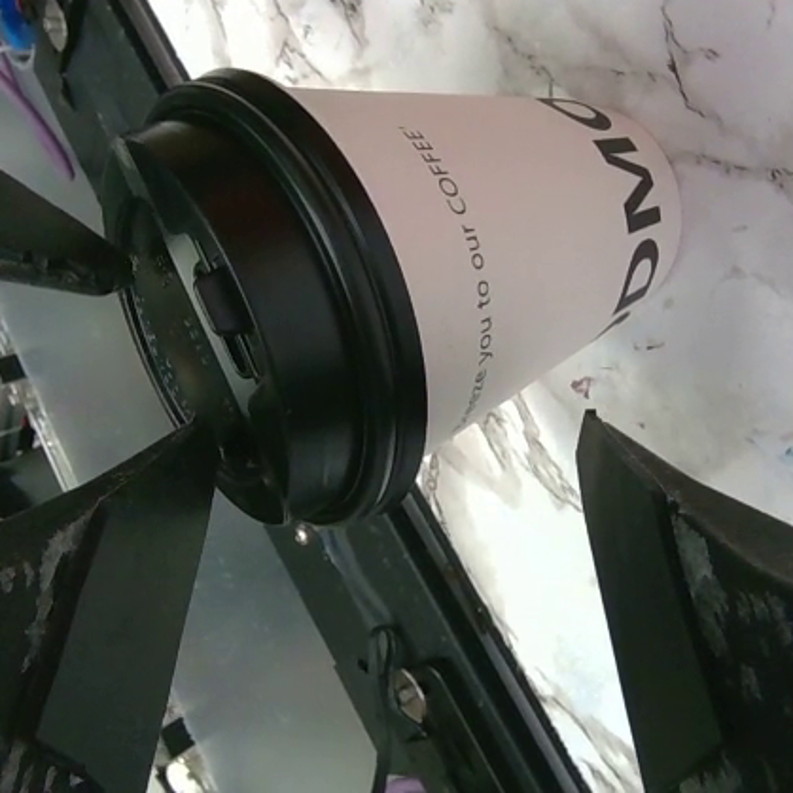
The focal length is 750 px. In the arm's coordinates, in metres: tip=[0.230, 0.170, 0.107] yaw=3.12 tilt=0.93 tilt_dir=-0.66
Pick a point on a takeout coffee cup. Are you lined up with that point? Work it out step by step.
Takeout coffee cup: pixel (364, 264)
Where the gripper would land, going straight down: (395, 440)
Gap right in the image ≈ 0.013 m (measured parallel to the ground, though from here the point appears left of the landing spot)
Gap up in the image ≈ 0.041 m
Image right, in the arm's axes = (cos(yaw), sin(yaw)) = (cos(3.12), sin(3.12)) = (-1.000, 0.022)
Image up, in the arm's axes = (-sin(yaw), cos(yaw)) = (-0.022, -1.000)
Move = gap right × image right + gap up × image up = 0.013 × (-1.000, 0.022) + 0.041 × (-0.022, -1.000) = (-0.014, -0.041) m
New position = tip + move = (0.230, 0.170) + (-0.014, -0.041) = (0.216, 0.129) m
Length of the move = √((-0.014)² + (-0.041)²) = 0.043 m
Lined up (within 0.02 m)? 0.043 ≥ 0.02, so no
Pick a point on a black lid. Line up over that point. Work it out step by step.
Black lid: pixel (271, 315)
Where the gripper would land, going straight down: (395, 440)
Gap right in the image ≈ 0.009 m (measured parallel to the ground, though from here the point appears left of the landing spot)
Gap up in the image ≈ 0.036 m
Image right, in the arm's axes = (cos(yaw), sin(yaw)) = (cos(3.12), sin(3.12)) = (-1.000, 0.022)
Image up, in the arm's axes = (-sin(yaw), cos(yaw)) = (-0.022, -1.000)
Move = gap right × image right + gap up × image up = 0.009 × (-1.000, 0.022) + 0.036 × (-0.022, -1.000) = (-0.010, -0.036) m
New position = tip + move = (0.230, 0.170) + (-0.010, -0.036) = (0.220, 0.134) m
Length of the move = √((-0.010)² + (-0.036)²) = 0.037 m
Lined up already (within 0.02 m)? 0.037 ≥ 0.02, so no
